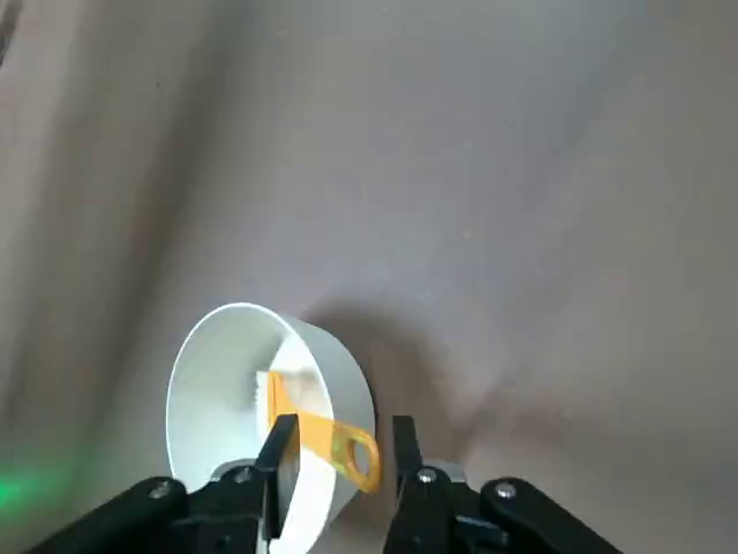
Q: Need the camera-distance difference: the point at (x=23, y=287) minus the white bowl located at (x=232, y=380). Reply in plain English.
A: The depth of the point at (x=23, y=287) minus the depth of the white bowl located at (x=232, y=380) comes out to 9.3 inches.
Q: How far does the yellow-orange oil brush located at (x=329, y=439) lie from the point of view of this shot? Reply in plain English.
A: The camera sees the yellow-orange oil brush located at (x=329, y=439) at a depth of 6.7 inches.
Q: Give me the direct distance from the yellow-orange oil brush located at (x=329, y=439) to the white bowl located at (x=232, y=380). Reply in plain English.
A: Measured in 3D, the distance from the yellow-orange oil brush located at (x=329, y=439) to the white bowl located at (x=232, y=380) is 4.0 inches.
